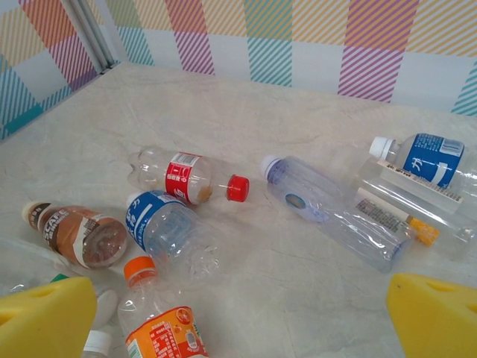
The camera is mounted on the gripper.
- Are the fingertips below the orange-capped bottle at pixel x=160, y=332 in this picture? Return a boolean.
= false
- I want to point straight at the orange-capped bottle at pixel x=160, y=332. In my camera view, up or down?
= down
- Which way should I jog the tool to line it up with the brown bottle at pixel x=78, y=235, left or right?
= left
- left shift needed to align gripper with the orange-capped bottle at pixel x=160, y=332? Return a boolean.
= true
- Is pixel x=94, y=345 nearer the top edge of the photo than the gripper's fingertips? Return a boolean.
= false
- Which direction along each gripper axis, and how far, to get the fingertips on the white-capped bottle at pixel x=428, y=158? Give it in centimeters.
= right: 20.5, down: 4.4, forward: 22.2
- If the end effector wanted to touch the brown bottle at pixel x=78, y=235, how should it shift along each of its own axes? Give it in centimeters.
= left: 16.4, down: 11.1, forward: 17.5
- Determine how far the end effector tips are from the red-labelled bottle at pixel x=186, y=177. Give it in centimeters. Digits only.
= 25.9
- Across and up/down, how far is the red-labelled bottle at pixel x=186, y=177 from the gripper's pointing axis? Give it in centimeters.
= left: 5.9, down: 7.7
